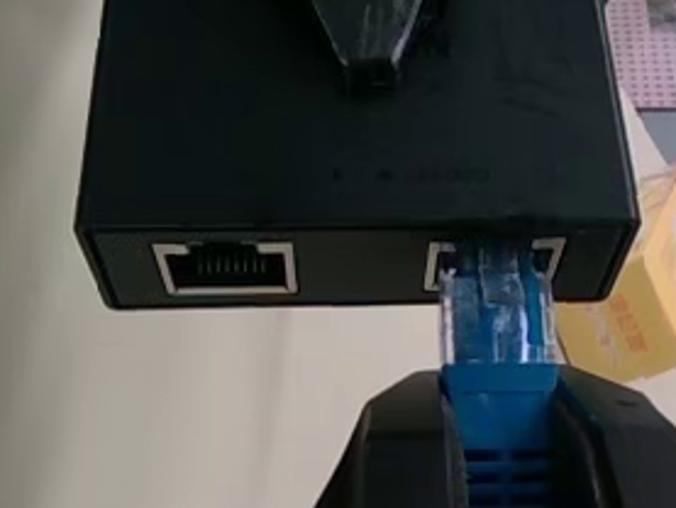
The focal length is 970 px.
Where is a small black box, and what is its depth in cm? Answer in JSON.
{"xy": [245, 184], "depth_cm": 10.7}
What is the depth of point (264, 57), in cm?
11.3
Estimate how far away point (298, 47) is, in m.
0.114
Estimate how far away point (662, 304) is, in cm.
47.1
